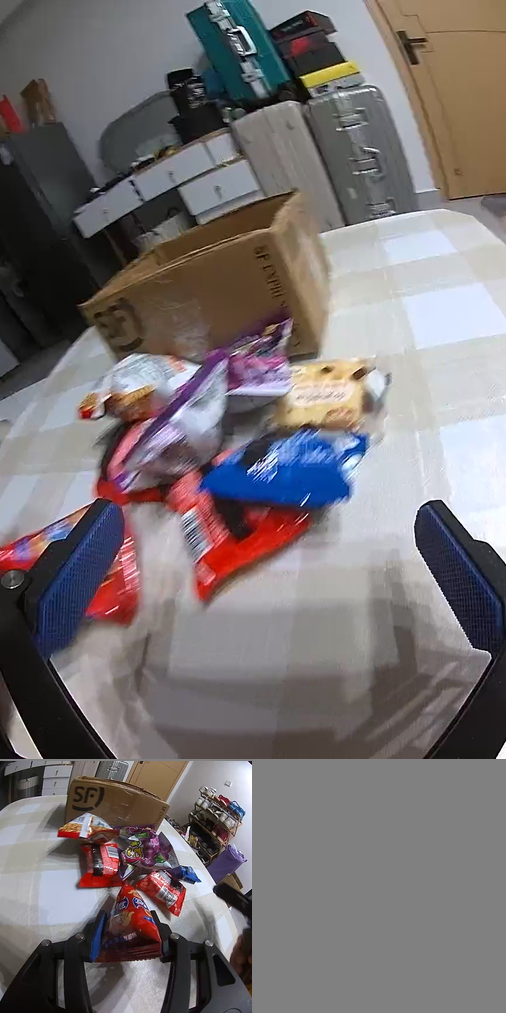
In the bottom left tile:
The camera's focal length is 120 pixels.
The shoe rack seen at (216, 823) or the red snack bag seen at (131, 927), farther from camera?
The shoe rack.
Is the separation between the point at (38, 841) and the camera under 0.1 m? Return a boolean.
False
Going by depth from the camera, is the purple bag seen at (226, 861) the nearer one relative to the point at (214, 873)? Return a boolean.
True
